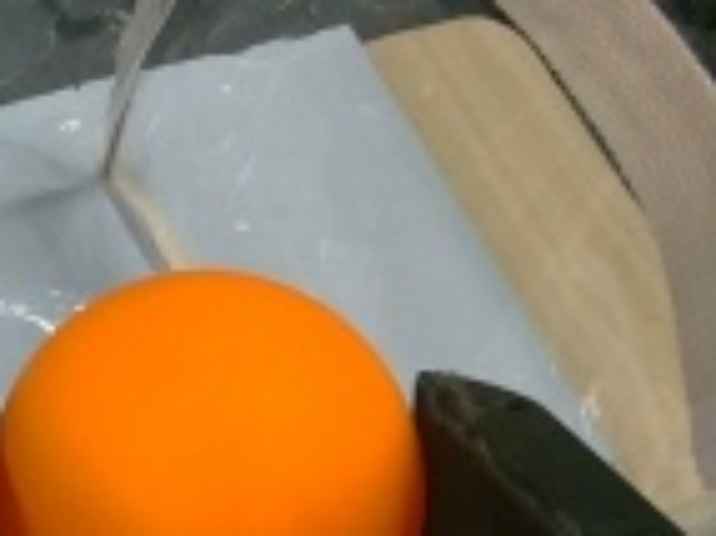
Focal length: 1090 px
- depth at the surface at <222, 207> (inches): 15.5
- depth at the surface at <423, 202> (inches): 17.0
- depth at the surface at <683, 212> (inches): 9.7
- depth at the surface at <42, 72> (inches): 14.1
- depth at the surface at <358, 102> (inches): 17.4
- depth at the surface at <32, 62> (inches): 13.8
